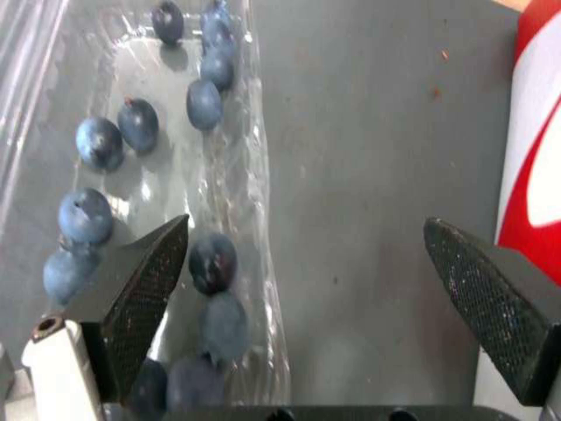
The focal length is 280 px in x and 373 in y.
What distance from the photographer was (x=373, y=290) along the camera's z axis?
0.141 metres

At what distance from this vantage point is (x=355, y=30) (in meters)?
0.220

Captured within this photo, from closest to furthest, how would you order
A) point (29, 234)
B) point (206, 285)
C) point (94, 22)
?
point (206, 285) < point (29, 234) < point (94, 22)

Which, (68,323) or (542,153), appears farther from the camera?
(542,153)

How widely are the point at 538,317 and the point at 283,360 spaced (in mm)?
87

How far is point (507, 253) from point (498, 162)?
0.409 ft

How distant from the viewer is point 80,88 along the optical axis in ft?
0.530

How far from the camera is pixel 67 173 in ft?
0.465

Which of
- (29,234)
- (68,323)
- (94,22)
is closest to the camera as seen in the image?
(68,323)

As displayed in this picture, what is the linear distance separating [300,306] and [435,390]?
66 millimetres

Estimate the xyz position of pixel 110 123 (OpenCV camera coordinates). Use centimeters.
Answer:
(-8.4, -3.3, 13.7)

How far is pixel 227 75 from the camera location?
15.8cm

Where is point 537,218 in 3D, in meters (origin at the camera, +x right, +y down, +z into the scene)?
(0.117, 0.002, 0.130)

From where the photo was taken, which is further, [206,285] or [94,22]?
[94,22]

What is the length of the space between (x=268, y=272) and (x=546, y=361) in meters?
0.099

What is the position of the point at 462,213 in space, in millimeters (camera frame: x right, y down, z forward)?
(106, 0, 166)

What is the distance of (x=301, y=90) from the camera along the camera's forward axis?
0.187 m

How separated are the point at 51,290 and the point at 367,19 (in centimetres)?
24.3

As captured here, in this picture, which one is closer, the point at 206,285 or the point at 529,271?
the point at 529,271

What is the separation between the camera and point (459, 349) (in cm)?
13.5

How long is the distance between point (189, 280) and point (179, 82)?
0.097 meters

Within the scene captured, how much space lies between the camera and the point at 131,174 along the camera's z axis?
14.6cm

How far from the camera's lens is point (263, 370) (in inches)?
4.75
